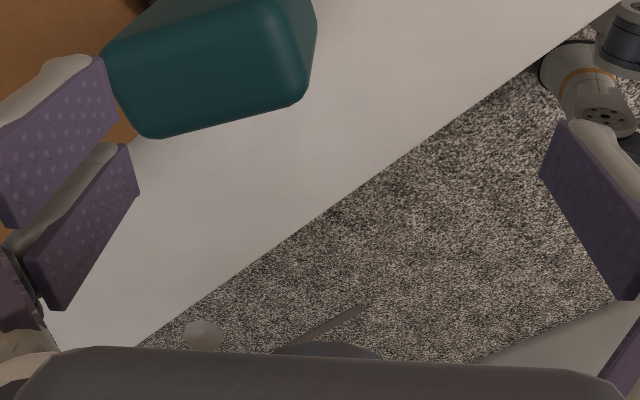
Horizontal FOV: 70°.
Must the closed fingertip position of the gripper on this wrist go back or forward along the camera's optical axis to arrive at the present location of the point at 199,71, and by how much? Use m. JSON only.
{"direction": "forward", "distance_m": 0.064}

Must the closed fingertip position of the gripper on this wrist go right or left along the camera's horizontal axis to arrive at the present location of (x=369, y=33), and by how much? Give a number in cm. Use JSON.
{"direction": "right", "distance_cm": 3.3}

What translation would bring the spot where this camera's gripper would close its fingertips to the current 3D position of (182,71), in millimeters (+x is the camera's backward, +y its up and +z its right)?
(-64, 37, -62)

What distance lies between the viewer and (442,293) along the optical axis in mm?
1608

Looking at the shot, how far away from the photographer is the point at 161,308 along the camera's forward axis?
0.55 m

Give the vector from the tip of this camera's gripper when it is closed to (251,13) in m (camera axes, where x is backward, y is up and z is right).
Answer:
(-0.051, 0.056, -0.031)

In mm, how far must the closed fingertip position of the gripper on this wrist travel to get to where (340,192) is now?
301

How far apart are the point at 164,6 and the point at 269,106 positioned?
0.08 metres

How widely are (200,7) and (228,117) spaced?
0.157 ft

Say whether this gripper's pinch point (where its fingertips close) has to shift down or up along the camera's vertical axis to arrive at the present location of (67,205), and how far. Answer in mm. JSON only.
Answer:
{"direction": "down", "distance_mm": 19}

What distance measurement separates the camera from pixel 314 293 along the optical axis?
164.1 cm

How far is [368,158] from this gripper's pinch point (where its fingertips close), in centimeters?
27.9

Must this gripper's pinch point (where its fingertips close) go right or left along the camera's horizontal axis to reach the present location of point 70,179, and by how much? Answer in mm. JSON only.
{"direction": "left", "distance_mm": 69}

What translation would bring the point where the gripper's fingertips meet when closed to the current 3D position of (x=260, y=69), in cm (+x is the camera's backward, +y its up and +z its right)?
(-6.2, 3.7, -2.9)

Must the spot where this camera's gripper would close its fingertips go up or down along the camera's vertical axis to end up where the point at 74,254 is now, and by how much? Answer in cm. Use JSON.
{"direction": "down", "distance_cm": 3.1}

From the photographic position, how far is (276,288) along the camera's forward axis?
163.4 centimetres

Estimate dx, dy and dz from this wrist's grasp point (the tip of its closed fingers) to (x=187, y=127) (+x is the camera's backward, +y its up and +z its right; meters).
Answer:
(-0.083, 0.016, -0.065)

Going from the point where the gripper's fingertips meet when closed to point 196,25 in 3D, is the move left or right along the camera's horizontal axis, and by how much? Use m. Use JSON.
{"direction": "left", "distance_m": 0.054}

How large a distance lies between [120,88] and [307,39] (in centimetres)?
8.9

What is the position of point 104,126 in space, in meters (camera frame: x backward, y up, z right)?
(-0.122, 0.019, -0.057)
